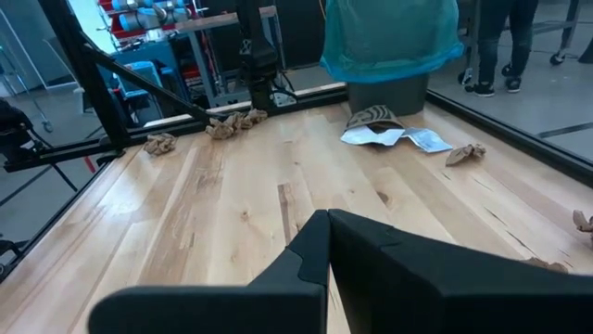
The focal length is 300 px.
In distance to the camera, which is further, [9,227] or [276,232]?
[9,227]

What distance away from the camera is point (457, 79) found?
10.111 feet

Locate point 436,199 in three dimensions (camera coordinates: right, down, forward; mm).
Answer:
(175, 39, 378)

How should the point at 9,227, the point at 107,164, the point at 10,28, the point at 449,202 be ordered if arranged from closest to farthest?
the point at 449,202 < the point at 107,164 < the point at 9,227 < the point at 10,28

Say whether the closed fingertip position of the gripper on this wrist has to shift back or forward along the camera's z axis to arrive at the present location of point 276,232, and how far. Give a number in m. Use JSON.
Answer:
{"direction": "forward", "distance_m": 0.265}

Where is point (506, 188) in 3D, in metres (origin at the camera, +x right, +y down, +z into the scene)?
(0.260, 0.025, 0.372)

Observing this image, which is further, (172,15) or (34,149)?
(172,15)

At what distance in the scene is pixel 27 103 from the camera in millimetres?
4193

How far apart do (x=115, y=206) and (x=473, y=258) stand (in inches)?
22.06

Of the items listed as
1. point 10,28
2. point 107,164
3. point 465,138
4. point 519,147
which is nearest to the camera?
point 519,147

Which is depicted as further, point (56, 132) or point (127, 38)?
point (56, 132)

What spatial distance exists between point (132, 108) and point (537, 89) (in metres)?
3.546

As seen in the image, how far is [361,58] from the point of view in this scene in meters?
0.548

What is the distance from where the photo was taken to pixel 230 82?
3375 millimetres

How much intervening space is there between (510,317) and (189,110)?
0.759 metres

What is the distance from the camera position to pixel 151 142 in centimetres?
66.8

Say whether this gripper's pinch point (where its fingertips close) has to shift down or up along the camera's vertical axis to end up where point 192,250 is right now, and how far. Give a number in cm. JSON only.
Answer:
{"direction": "down", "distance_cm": 8.3}

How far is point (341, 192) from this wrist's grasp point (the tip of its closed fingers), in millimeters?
319

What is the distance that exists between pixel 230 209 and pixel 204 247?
0.245ft

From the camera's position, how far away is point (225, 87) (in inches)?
123.68

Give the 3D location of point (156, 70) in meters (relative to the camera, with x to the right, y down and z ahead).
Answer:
(-1.121, -0.773, 2.344)

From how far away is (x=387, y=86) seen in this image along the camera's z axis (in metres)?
0.582

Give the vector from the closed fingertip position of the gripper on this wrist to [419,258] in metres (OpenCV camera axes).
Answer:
(0.012, -0.002, -0.055)

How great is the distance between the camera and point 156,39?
7.886 feet

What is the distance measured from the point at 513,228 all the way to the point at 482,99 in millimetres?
2651

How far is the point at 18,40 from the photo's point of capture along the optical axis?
4082 mm

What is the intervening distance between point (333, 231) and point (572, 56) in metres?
4.241
